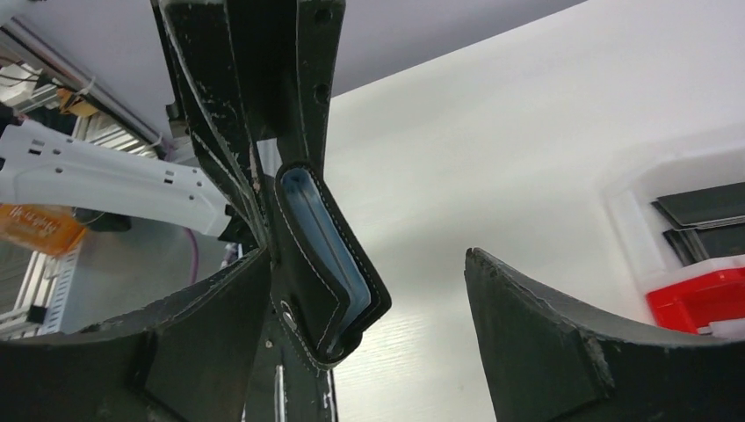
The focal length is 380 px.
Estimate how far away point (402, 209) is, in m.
0.523
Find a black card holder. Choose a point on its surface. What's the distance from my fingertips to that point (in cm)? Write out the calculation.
Where the fingertips would meet: at (366, 255), depth ≈ 15.0 cm
Black card holder: at (329, 294), depth ≈ 14.2 cm
Ahead = object depth − fingertip depth = 14.2 − 15.0 = -0.8 cm
Right of the fingertips ≈ -1.4 cm
Down from the fingertips ≈ 1.4 cm
Straight-line distance = √(ahead² + right² + down²) = √((-0.8)² + (-1.4)² + 1.4²) = 2.1 cm
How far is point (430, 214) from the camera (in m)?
0.505
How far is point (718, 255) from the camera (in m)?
0.364
